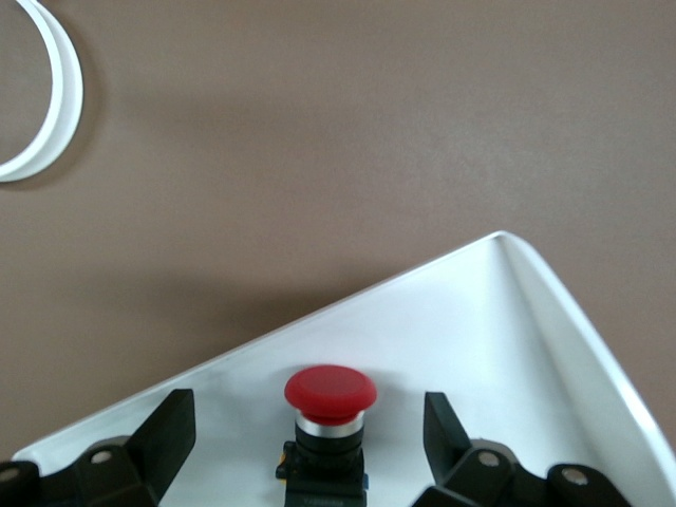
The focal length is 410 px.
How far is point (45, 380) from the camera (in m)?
0.361
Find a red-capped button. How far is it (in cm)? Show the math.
Pixel: (330, 393)
Edges: (285, 395), (376, 395)
Size in pixels = 376 - 285 = 91 px
True size ≈ 3.8 cm
Depth = focal length * true size / size in pixels = 410 * 3.8 / 91 = 17.1 cm
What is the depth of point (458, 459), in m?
0.112
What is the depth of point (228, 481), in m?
0.194
